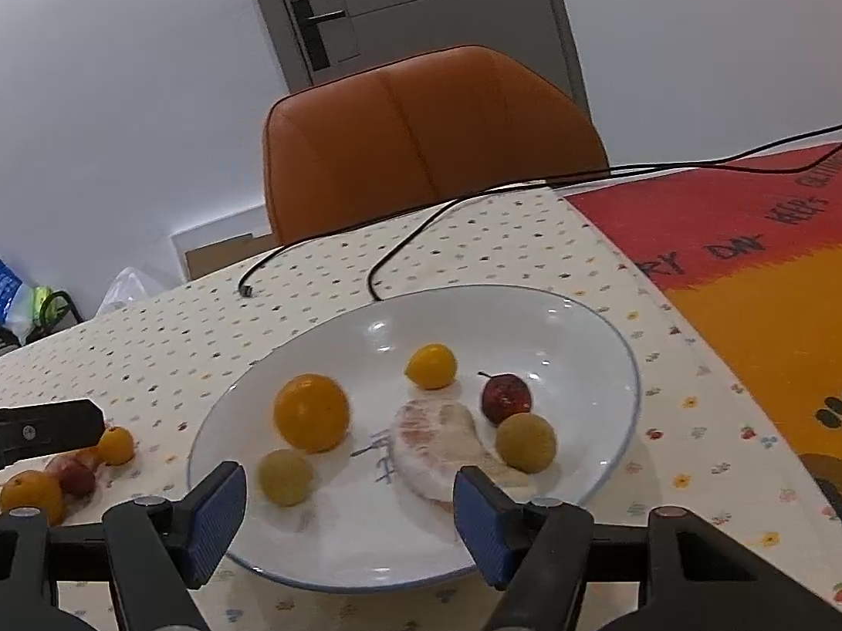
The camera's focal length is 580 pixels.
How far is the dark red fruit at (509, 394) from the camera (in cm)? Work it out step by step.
Physical size ≈ 2.4 cm
Endpoints: (481, 408), (528, 386)
Size in pixels = √((528 - 481)² + (408 - 386)²) = 52 px
Depth = focal length · physical size / size in pixels = 580 · 2.4 / 52 = 26.8 cm
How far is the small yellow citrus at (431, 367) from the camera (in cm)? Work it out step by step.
Physical size ≈ 2.8 cm
Endpoints: (405, 367), (457, 367)
Size in pixels = 457 - 405 = 52 px
Depth = focal length · physical size / size in pixels = 580 · 2.8 / 52 = 31.2 cm
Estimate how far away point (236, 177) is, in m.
1.745
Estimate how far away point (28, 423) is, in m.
0.167
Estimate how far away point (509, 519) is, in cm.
9.6
